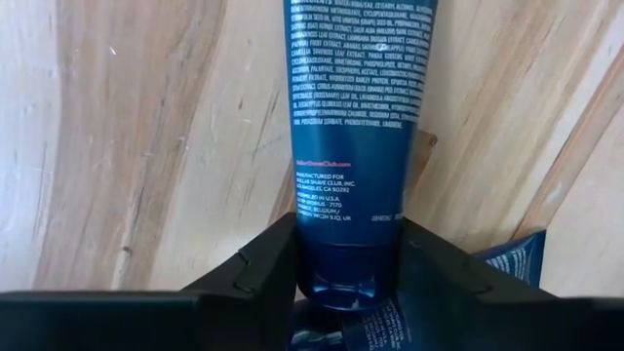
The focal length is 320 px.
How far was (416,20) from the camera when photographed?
7.7 centimetres

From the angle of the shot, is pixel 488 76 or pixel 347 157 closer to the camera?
pixel 347 157

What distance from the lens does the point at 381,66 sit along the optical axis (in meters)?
0.08

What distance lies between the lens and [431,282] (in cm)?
7.2

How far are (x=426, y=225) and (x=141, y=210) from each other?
0.322ft

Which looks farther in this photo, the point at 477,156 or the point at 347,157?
the point at 477,156

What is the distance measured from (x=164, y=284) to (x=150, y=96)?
64 millimetres

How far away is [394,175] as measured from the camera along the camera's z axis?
0.08m

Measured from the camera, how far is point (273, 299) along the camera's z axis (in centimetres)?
6.9

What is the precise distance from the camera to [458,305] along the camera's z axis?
62 millimetres

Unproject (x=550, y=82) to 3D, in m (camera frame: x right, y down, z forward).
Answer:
(0.079, -0.032, 0.105)

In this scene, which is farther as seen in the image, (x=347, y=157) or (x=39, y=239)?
(x=39, y=239)

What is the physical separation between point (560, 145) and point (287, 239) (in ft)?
0.34

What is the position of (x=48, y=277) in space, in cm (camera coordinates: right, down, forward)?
(-8.9, 3.3, 10.5)

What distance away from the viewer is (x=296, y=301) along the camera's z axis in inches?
3.83

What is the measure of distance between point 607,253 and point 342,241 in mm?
122

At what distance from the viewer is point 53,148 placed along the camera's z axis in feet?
0.31

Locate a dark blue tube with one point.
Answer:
(356, 97)
